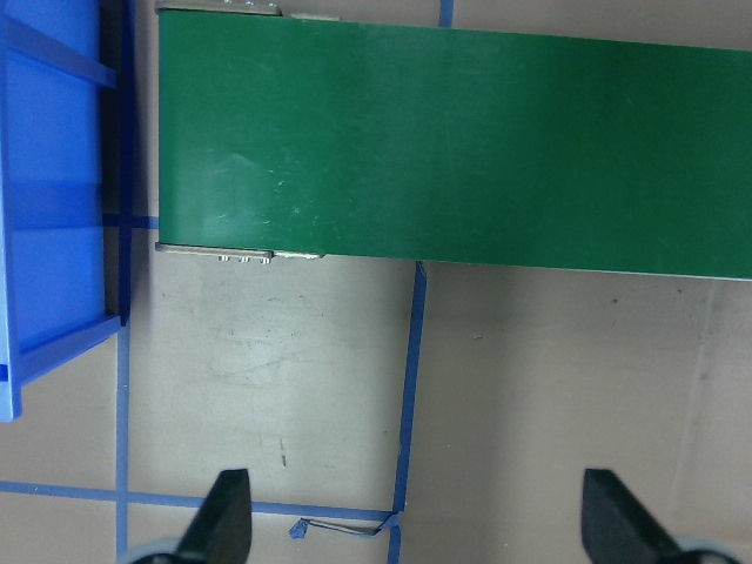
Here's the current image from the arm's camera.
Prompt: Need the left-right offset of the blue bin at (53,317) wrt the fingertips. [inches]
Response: left: 9.2 in

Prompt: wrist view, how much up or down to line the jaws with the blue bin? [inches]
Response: up: 0.4 in

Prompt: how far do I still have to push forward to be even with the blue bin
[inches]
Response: 8.2 in

